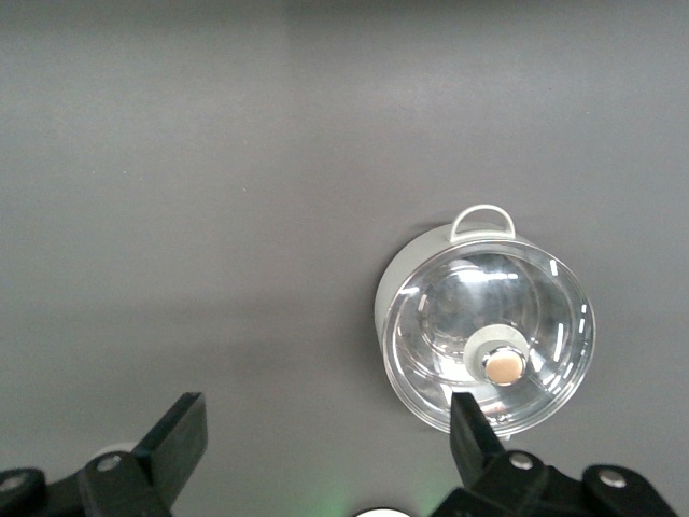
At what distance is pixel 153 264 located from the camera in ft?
1.937

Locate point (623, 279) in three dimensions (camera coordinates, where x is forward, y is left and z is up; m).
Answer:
(0.590, -0.395, -0.028)

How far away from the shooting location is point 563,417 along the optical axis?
641mm

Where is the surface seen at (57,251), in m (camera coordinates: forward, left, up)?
(0.587, 0.412, 0.012)

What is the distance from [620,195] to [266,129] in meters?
0.487

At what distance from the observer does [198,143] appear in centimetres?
55.2

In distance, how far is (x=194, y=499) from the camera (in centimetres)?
68.0

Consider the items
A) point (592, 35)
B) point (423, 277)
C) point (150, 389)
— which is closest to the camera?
point (423, 277)

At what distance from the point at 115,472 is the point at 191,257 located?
0.516 meters

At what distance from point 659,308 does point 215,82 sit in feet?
2.280

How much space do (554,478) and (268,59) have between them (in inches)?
21.54

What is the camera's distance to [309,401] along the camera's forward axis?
0.638 m

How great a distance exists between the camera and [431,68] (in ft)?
1.735

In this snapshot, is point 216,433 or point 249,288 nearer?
point 249,288

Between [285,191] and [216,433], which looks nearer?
[285,191]

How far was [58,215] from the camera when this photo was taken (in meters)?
0.576

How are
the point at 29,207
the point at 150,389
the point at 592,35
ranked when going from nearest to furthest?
the point at 592,35 < the point at 29,207 < the point at 150,389

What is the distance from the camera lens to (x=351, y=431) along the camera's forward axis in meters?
0.650

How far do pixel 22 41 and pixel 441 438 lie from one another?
0.802m

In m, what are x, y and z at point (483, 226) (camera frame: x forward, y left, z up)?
(0.484, -0.159, 0.039)

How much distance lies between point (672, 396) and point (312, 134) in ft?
2.183

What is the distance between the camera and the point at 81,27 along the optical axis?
0.521 m

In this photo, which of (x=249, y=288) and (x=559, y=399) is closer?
(x=559, y=399)
